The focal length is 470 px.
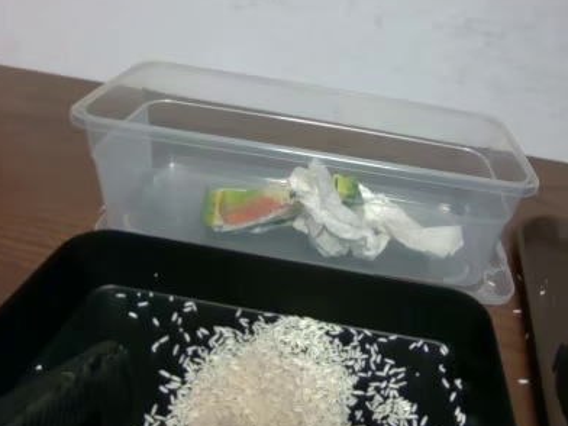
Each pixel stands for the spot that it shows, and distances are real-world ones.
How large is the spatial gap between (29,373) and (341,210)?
8.39 inches

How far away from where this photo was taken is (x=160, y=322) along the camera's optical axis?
31.8cm

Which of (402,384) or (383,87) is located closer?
(402,384)

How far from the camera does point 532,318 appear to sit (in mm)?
330

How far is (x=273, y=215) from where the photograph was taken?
13.72 inches

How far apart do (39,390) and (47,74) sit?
691mm

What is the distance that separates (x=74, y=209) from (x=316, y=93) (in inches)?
9.02

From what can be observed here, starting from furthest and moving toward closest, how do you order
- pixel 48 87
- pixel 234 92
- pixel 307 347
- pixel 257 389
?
pixel 48 87, pixel 234 92, pixel 307 347, pixel 257 389

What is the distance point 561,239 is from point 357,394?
0.280m

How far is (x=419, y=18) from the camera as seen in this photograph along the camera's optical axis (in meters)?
0.532

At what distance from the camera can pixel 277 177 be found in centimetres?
33.3

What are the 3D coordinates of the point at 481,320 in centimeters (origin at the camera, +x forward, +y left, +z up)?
(28.4, -12.4, -6.8)

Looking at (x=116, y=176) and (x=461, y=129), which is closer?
(x=116, y=176)

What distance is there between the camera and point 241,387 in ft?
0.906

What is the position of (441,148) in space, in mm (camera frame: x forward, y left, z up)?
(404, -140, 57)

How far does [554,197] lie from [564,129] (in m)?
0.124

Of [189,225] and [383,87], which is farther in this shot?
[383,87]

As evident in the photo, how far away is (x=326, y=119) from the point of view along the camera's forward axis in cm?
42.5

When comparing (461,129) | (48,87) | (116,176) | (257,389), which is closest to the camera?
(257,389)

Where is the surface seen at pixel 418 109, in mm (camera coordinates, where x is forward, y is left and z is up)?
(398, -117, 90)

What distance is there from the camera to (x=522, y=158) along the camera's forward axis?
1.090 ft

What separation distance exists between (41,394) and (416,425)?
0.784 feet

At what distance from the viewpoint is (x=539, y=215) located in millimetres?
436
